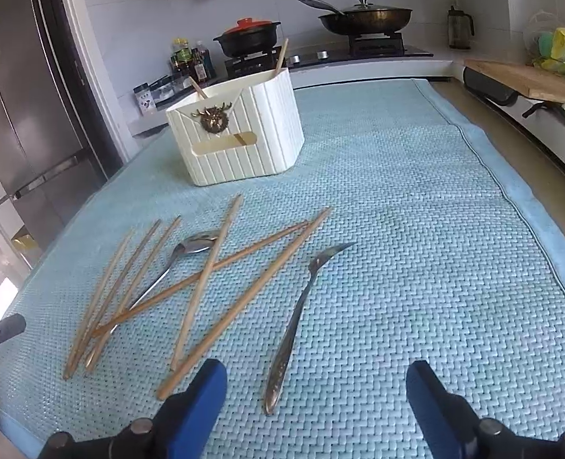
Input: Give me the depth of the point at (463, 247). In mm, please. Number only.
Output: 231
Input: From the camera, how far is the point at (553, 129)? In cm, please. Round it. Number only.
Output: 27
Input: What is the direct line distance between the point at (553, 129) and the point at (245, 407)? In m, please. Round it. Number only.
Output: 0.46
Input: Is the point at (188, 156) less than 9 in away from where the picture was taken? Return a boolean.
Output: False
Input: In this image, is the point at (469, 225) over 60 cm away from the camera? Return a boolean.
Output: False
